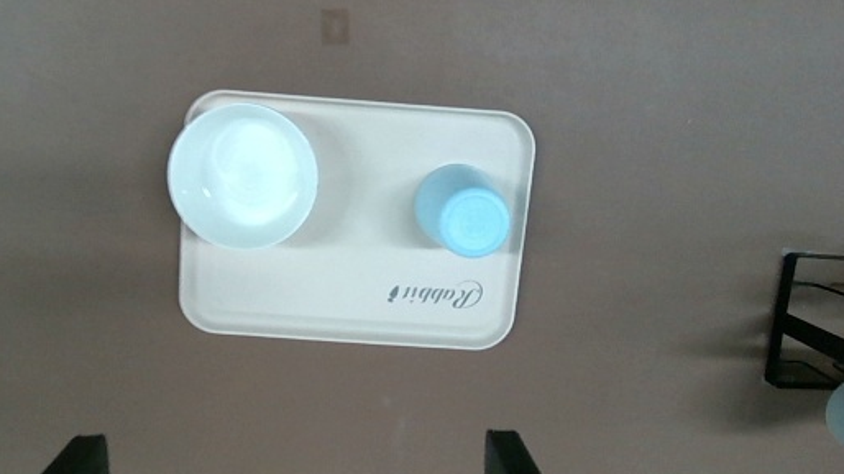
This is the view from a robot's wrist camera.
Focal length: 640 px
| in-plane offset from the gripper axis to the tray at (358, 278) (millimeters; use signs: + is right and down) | 27, 42 |
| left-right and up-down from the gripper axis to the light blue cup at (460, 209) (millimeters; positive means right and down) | 102, -30 |
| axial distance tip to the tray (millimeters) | 415 |
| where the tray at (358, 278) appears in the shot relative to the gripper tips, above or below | above |
